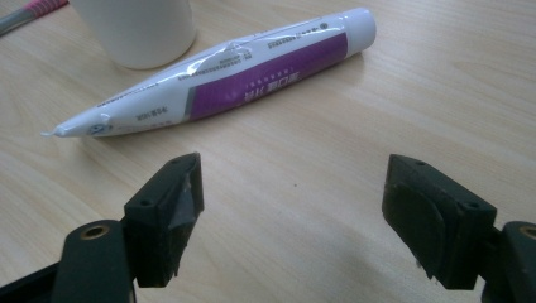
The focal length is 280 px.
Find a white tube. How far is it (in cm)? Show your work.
Pixel: (259, 62)
Endpoints: (67, 135), (373, 21)
Apparent span = √((373 - 67)² + (135 - 21)²) = 327 px
Physical span ≈ 18.8 cm
Distance from the camera = focal length · physical span / apparent span = 280 · 18.8 / 327 = 16.1 cm
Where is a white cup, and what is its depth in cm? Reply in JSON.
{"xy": [142, 28], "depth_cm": 17.2}
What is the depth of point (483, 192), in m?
0.136
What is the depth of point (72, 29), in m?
0.240
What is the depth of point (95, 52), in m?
0.220
